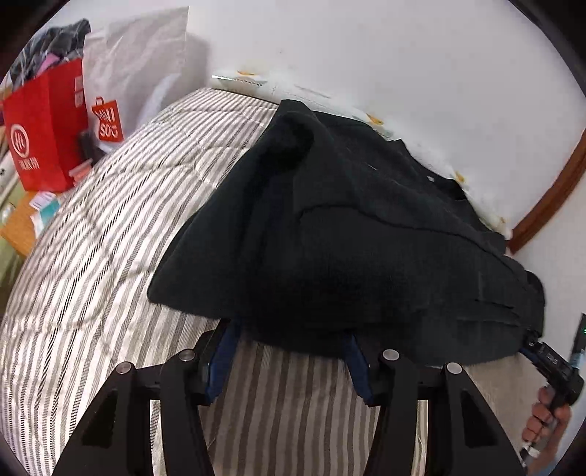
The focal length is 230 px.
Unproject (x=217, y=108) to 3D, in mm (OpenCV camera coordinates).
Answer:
(-103, -204, 257)

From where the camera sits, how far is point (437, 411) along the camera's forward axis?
5.2 centimetres

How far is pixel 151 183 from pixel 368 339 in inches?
7.31

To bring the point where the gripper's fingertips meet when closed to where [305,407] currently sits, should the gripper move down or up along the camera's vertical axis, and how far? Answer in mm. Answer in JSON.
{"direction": "down", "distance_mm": 49}

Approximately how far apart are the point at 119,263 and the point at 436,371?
17.5 centimetres

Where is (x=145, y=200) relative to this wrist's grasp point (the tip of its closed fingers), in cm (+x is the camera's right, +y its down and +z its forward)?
(-10.9, -7.5, 1.1)

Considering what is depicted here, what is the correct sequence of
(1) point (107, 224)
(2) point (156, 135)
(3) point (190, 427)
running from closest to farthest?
(3) point (190, 427) < (1) point (107, 224) < (2) point (156, 135)

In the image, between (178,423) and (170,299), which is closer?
(178,423)

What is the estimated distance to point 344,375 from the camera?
0.390 ft

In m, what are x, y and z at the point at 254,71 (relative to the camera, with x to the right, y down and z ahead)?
(-0.065, -0.333, 0.309)

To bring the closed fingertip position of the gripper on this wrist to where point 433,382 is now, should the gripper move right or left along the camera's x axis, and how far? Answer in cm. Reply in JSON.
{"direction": "right", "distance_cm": 5.5}

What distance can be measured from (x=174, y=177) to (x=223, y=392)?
0.163 metres

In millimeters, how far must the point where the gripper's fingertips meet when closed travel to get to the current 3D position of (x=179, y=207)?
107

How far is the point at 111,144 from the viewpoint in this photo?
28.6cm

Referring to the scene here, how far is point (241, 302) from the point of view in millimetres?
108

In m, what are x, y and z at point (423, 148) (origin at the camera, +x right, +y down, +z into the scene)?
(0.277, -0.220, 0.371)

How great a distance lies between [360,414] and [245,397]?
69 mm

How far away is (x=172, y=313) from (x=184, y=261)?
32 millimetres

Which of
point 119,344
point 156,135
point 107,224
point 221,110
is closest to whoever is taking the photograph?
point 119,344

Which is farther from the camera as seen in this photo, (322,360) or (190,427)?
(322,360)

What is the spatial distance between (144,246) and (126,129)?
32.0 centimetres

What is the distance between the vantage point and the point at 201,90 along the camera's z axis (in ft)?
0.952

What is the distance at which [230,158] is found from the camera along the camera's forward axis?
7.84 inches

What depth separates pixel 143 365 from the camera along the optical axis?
87 mm

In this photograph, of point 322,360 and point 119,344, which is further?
point 322,360

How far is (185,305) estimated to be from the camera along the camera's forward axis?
103 millimetres

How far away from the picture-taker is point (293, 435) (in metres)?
0.090
